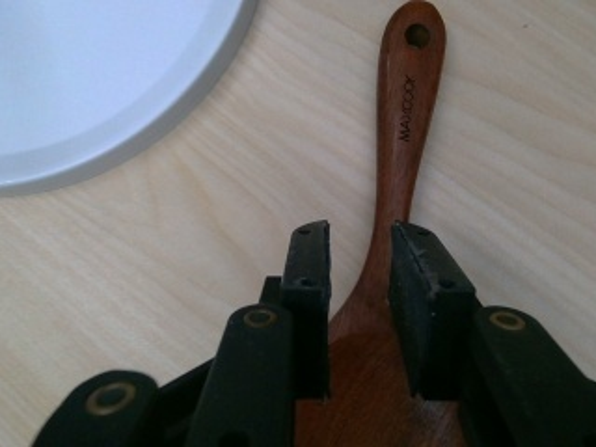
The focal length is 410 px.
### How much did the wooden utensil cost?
Can't tell from the photo

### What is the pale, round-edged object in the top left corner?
A plate or a lid

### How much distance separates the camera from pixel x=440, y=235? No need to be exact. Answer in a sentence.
It's 150mm away.

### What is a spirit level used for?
It is used to check whether a surface is level or upright.

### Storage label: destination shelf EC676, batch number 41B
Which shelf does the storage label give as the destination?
Shelf EC676

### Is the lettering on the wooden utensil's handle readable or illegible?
Readable

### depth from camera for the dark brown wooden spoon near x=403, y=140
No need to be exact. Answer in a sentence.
The depth is 144mm.

